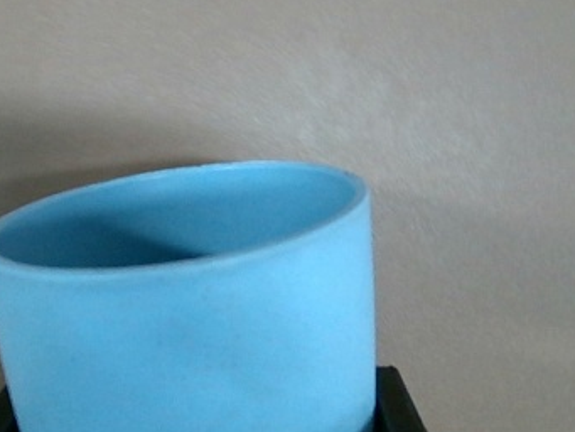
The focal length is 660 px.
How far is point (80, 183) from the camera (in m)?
0.189
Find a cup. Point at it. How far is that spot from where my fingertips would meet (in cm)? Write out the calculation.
Where the fingertips would meet: pixel (209, 390), depth ≈ 16.4 cm
Cup: pixel (182, 311), depth ≈ 9.9 cm
Forward = object depth - fingertip depth = 9.9 - 16.4 = -6.5 cm
Right of the fingertips ≈ 0.0 cm
Down from the fingertips ≈ -3.6 cm
Distance = √(forward² + right² + down²) = √((-6.5)² + 0.0² + (-3.6)²) = 7.4 cm
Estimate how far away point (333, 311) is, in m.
0.112
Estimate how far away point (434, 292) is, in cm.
20.2
